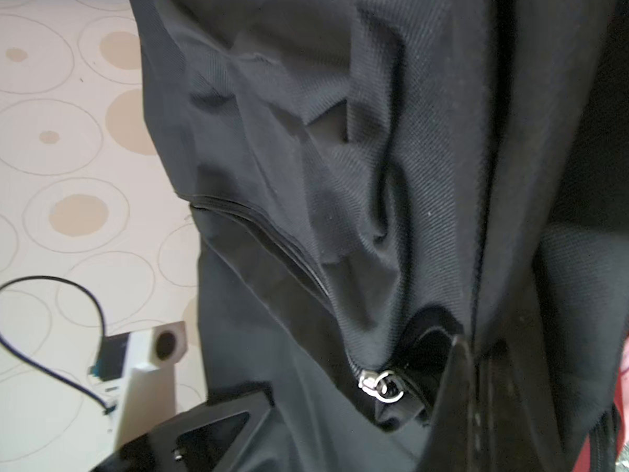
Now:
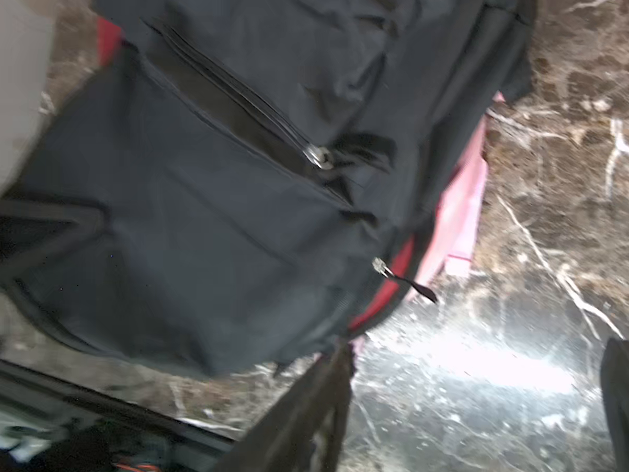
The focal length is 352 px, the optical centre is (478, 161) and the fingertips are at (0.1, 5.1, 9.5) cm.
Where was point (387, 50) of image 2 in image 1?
[383, 160]
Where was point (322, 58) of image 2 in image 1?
[327, 196]
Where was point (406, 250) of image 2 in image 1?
[579, 462]
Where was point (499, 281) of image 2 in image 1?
out of view
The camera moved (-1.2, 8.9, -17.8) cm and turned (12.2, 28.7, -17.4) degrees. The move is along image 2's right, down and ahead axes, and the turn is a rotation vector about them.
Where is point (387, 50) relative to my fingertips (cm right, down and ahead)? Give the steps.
Match in image 1: (383, 160)
Lens distortion: small
Without the rotation = (383, 160) rotated by (-12.2, -28.7, 17.4) degrees = (133, 176)
Parallax in x = 133 - 387 = -254 px
Pixels from centre = 133 - 478 = -345 px
Depth = (focal length * move right - pixels from centre * move ahead) / parallax = (352 * (-1.2) - (-345) * (-17.8)) / (-254) = (-422.4 - 6141) / (-254) = -6563.4 / (-254) = 25.8 cm
Right of the camera ≈ -6.7 cm
Down from the camera ≈ -7.6 cm
From the fingertips = (right, down, depth) - fingertips = (-6.7, -7.6, 25.8) - (0.1, 5.1, 9.5) = (-6.8, -12.7, 16.3) cm
Is that point where the fingertips would close? no
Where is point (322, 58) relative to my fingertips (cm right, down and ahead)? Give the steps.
Match in image 1: (327, 196)
Lens distortion: small
Without the rotation = (327, 196) rotated by (-12.2, -28.7, 17.4) degrees = (-5, 202)
Parallax in x = -5 - 322 = -327 px
Pixels from centre = -5 - 478 = -483 px
Depth = (focal length * move right - pixels from centre * move ahead) / parallax = (352 * (-1.2) - (-483) * (-17.8)) / (-327) = (-422.4 - 8597.4) / (-327) = -9019.8 / (-327) = 27.6 cm
Right of the camera ≈ -12.3 cm
Down from the camera ≈ -7.5 cm
From the fingertips = (right, down, depth) - fingertips = (-12.3, -7.5, 27.6) - (0.1, 5.1, 9.5) = (-12.4, -12.6, 18.1) cm
Is that point where the fingertips would close? no
